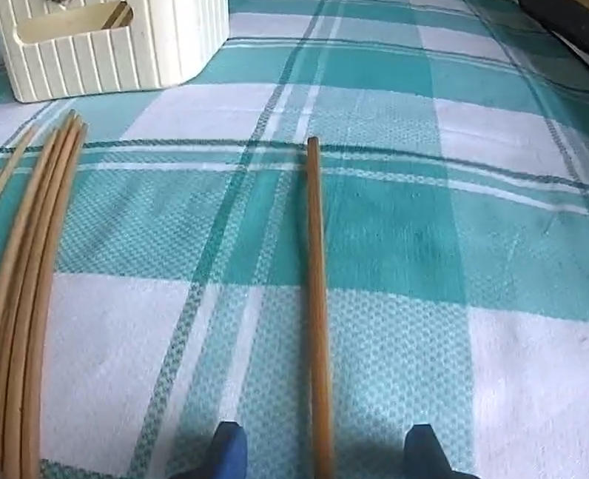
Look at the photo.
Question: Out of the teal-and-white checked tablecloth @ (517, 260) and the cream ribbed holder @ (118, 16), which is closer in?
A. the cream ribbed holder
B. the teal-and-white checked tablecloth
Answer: B. the teal-and-white checked tablecloth

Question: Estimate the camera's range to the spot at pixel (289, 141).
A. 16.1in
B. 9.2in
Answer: B. 9.2in

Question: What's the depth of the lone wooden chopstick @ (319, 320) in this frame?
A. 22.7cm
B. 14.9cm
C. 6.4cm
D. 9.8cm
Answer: B. 14.9cm

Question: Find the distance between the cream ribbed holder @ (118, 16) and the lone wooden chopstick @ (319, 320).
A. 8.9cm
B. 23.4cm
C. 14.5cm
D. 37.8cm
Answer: B. 23.4cm

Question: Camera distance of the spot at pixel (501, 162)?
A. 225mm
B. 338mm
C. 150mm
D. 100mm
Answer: A. 225mm

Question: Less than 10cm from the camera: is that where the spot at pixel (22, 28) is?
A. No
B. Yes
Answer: A. No

